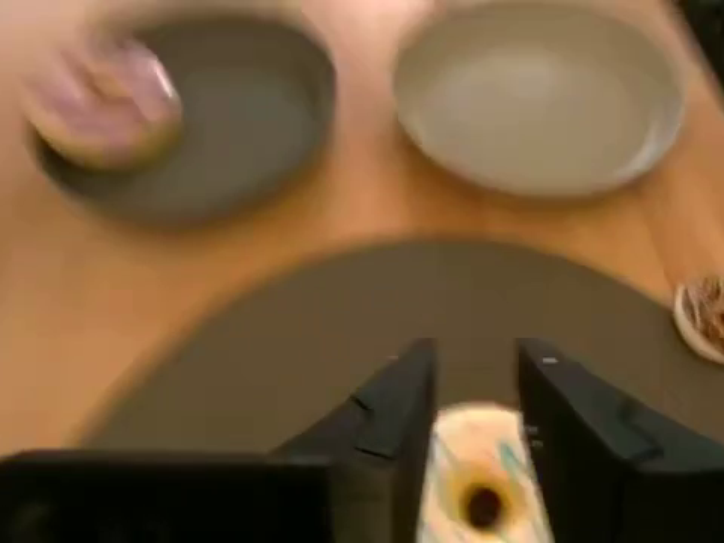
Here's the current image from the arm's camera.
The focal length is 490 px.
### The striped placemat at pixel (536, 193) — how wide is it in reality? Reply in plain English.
I can't answer that: there isn't a striped placemat in the photo.

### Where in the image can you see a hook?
I can't tell, because I don't see any hook.

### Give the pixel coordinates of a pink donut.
(103, 103)

